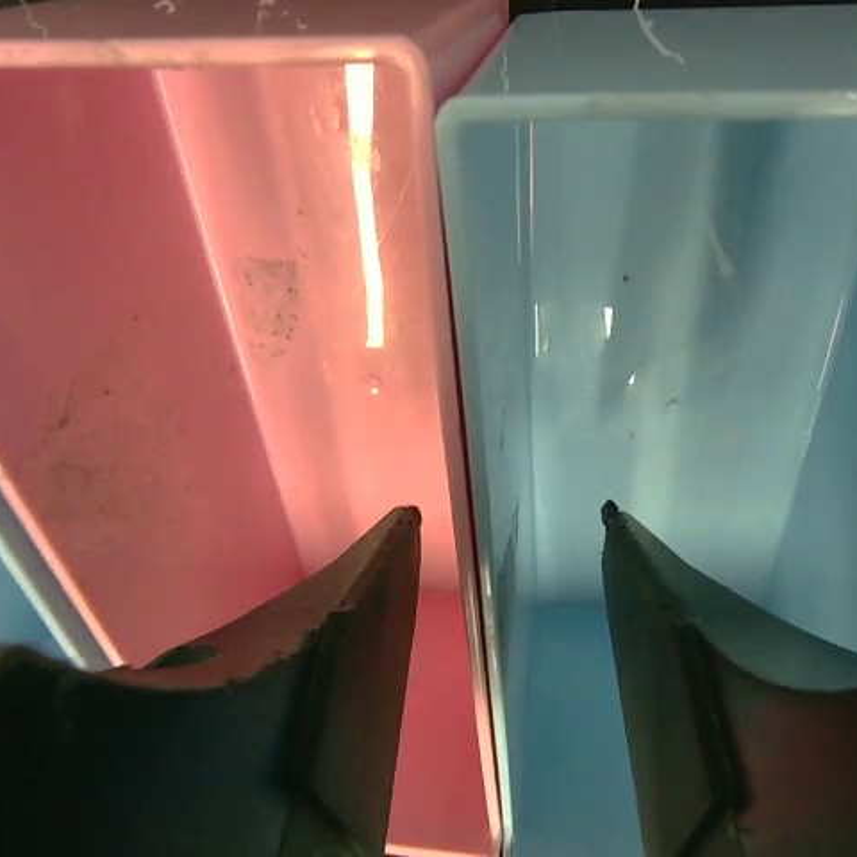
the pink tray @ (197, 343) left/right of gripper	Left
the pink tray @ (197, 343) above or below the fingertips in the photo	Above
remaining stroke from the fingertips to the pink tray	0.033 m
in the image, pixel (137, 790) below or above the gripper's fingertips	Below
